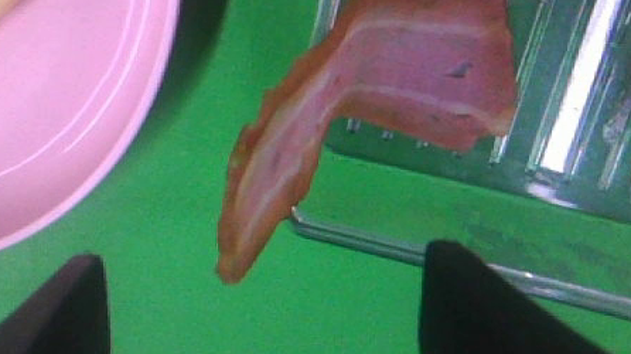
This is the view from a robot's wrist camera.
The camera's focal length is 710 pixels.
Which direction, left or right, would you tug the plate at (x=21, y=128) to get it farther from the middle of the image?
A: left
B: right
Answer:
A
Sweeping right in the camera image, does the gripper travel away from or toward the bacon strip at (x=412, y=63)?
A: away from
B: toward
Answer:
B
